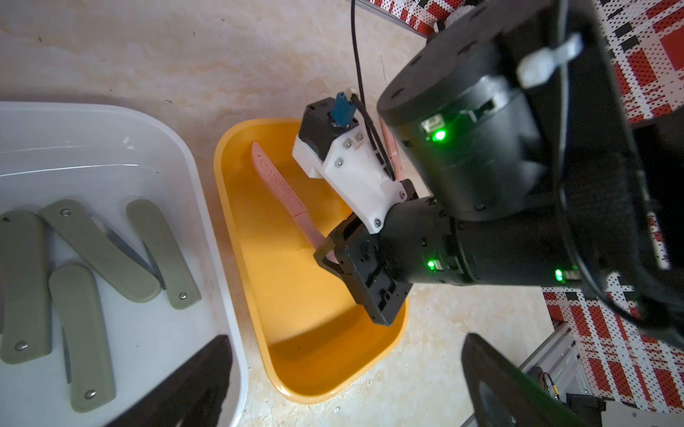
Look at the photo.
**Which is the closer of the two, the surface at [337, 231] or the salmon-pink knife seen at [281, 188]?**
the surface at [337, 231]

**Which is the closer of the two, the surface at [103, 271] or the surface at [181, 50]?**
the surface at [103, 271]

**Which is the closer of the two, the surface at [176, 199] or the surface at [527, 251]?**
the surface at [527, 251]

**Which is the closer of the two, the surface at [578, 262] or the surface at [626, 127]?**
the surface at [626, 127]

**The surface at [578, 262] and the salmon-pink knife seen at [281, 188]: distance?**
8.7 in

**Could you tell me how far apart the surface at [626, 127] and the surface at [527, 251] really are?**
2.2 in

